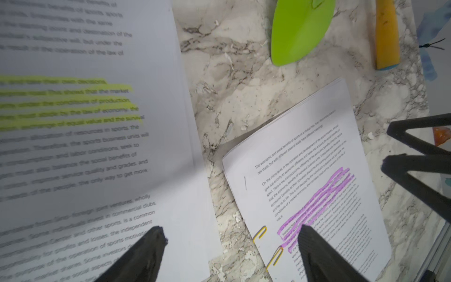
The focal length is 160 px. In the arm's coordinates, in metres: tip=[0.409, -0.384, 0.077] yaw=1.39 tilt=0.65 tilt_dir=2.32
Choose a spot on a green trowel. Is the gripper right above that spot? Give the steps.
Green trowel: at (303, 18)
Spot straight below the gripper: (203, 205)
Gap right in the image ≈ 0.096 m
Gap up in the image ≈ 0.174 m
Image right, in the arm's axes = (cos(yaw), sin(yaw)) = (cos(1.39), sin(1.39)) = (0.180, 0.984)
Image up, in the arm's axes = (-sin(yaw), cos(yaw)) = (-0.984, 0.180)
Move = gap right × image right + gap up × image up = 0.096 × (0.180, 0.984) + 0.174 × (-0.984, 0.180) = (-0.154, 0.126) m
Target = tip + move = (0.409, -0.384) + (-0.154, 0.126) = (0.255, -0.258) m
Distance to move = √((-0.154)² + 0.126²) = 0.199 m
Lined up (within 0.02 m)? 0.199 ≥ 0.02, so no
